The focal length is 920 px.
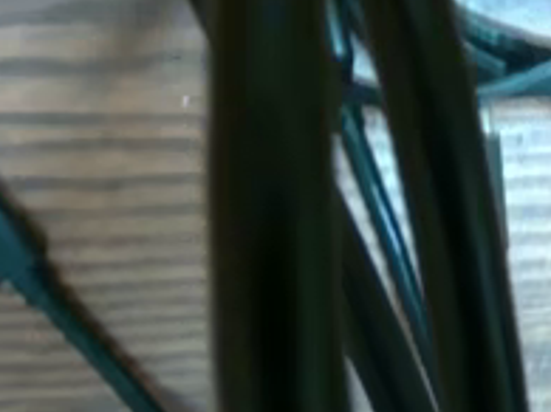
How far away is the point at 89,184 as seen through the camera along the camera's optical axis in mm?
194

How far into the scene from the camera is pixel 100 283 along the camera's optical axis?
0.20m

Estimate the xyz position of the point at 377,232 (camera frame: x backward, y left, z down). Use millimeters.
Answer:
(-191, -21, 5)

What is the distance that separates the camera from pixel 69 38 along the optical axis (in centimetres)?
19.2

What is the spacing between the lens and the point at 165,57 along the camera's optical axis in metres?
0.19

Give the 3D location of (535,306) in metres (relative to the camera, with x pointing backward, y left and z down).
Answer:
(-0.195, -0.056, 0.022)

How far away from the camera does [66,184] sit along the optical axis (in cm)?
19.4

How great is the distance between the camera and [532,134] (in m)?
0.19

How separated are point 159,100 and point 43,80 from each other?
0.02 metres

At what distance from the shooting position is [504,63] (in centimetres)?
19.0

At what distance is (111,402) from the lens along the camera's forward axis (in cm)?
19.7

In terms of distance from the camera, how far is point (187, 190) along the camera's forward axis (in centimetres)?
19.4

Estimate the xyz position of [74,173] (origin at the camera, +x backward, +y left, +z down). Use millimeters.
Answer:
(-194, 37, -6)
